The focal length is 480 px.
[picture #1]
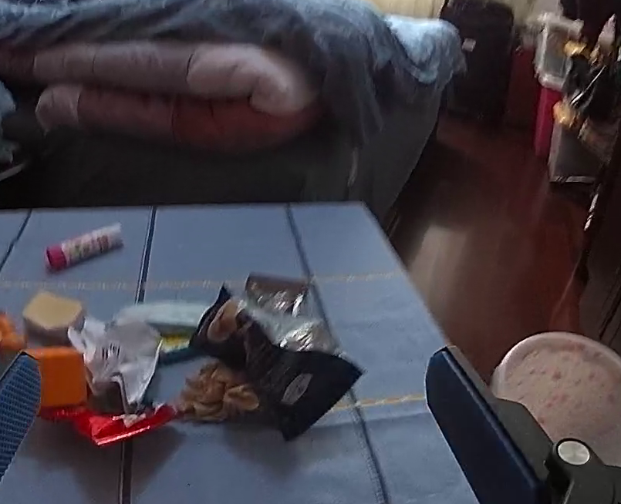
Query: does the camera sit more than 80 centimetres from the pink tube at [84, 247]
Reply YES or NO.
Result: NO
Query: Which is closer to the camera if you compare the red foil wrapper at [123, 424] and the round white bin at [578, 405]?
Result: the red foil wrapper
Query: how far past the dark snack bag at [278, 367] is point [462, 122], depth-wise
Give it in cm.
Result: 235.9 centimetres
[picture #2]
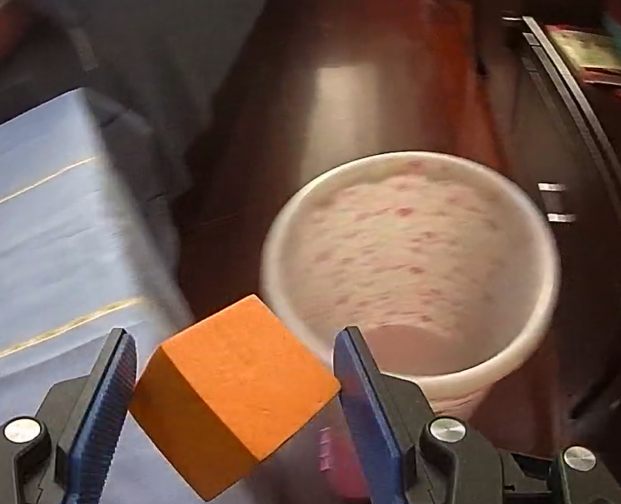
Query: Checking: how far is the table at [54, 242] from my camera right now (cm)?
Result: 27.5 centimetres
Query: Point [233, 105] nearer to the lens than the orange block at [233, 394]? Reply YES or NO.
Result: NO
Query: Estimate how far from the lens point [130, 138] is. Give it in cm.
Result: 54.7 centimetres
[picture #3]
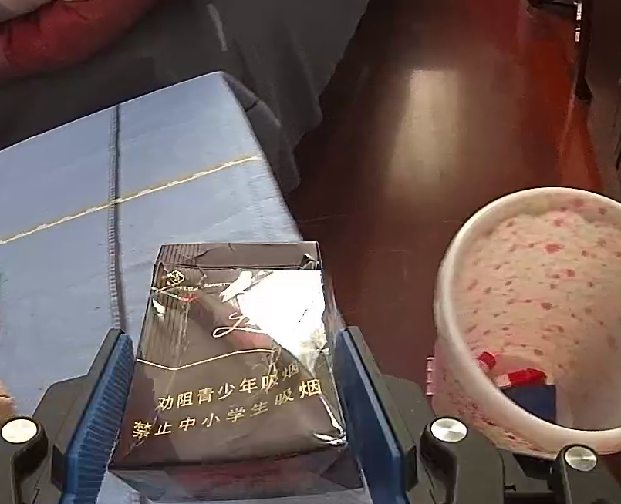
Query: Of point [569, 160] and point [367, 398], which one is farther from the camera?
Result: point [569, 160]
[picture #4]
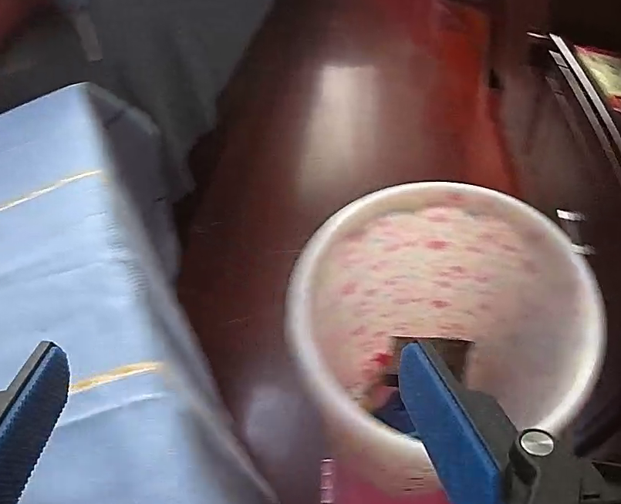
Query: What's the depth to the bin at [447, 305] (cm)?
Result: 47.0 centimetres
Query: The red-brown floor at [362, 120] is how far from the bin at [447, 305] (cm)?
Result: 78.7 centimetres
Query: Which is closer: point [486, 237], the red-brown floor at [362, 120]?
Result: point [486, 237]
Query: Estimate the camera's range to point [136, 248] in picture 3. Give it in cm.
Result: 27.7 centimetres
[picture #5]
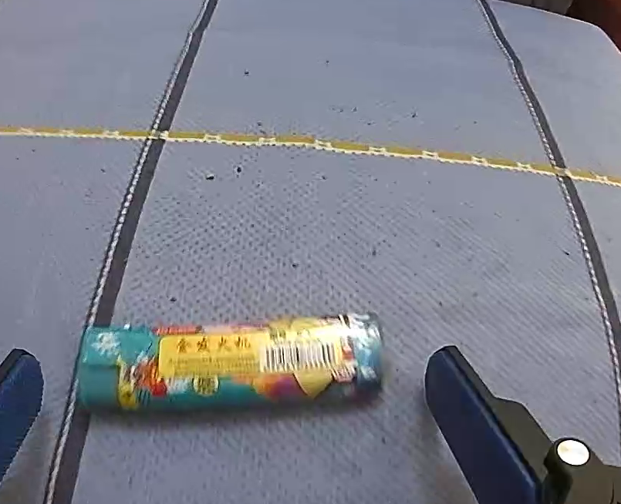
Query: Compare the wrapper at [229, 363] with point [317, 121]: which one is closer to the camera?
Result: the wrapper at [229, 363]
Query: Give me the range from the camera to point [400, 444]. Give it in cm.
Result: 11.6 centimetres
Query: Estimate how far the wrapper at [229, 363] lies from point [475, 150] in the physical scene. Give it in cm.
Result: 12.6 centimetres
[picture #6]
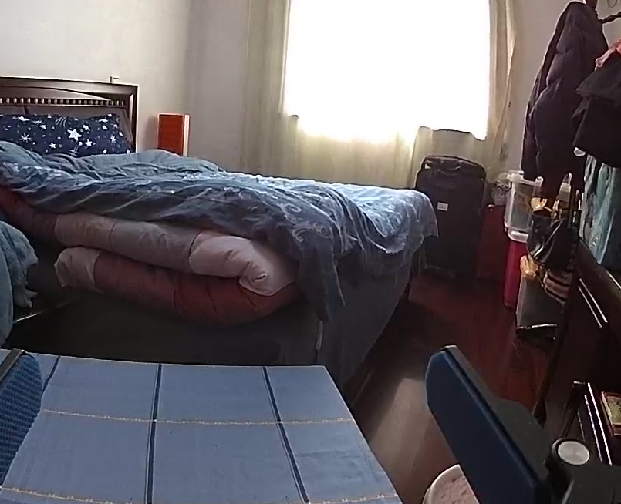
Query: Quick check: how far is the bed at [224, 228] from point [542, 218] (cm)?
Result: 155.0 centimetres
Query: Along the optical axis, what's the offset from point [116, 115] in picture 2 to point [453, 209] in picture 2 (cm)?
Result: -8.8 centimetres
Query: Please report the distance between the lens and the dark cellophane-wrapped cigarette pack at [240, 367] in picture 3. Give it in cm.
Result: 11.0 centimetres
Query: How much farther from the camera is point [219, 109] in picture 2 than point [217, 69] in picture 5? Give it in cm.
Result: 108.0 centimetres
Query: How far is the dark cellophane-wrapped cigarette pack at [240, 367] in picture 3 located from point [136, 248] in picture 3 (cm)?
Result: 19.2 centimetres
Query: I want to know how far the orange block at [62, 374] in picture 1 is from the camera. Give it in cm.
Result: 27.0 centimetres
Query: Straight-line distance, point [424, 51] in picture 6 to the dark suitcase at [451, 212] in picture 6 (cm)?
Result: 115.3 centimetres
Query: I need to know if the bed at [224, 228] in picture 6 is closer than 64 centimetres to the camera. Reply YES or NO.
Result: NO
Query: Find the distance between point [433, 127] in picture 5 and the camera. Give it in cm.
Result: 18.3 centimetres
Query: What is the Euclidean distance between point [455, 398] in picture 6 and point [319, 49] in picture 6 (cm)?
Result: 351.5 centimetres
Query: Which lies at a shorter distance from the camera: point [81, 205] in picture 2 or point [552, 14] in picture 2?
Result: point [81, 205] in picture 2
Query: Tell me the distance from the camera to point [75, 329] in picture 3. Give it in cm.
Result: 24.1 centimetres
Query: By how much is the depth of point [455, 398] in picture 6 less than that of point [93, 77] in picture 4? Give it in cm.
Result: 38.1 centimetres
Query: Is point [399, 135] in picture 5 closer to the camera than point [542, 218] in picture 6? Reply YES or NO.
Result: YES
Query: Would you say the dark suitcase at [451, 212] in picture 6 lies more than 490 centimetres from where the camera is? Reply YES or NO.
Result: NO
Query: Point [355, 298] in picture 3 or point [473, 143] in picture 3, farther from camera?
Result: point [473, 143] in picture 3
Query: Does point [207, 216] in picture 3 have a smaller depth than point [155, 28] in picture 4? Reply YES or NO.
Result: YES
